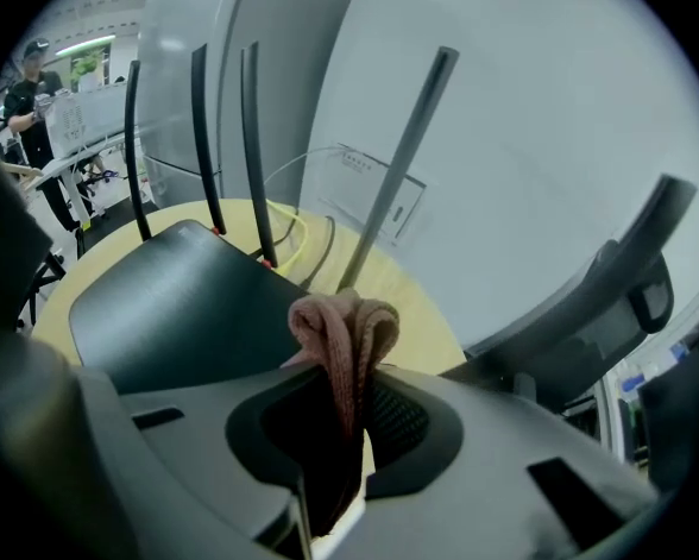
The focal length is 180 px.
delta depth the point at 194,197 vs the point at 325,281? Measure in mm.

175 mm

i need the depth for the point at 357,268
Measure in mm.

142 mm

Could you tell me how far apart the point at 283,175 and the point at 357,268 really are? Measure in mm.

762 mm

What is the Euclidean distance between the point at 492,266 and the point at 325,281? Measure in mm.

484 mm

what depth is the point at 216,143 at
Measure in mm.

317 mm

When you look at this picture and think about how far things are from the camera, which would you say is nearer, the point at 283,175 or the point at 492,266?

the point at 492,266

need distance the point at 194,197 to the point at 197,250
Measure in mm.

465 mm

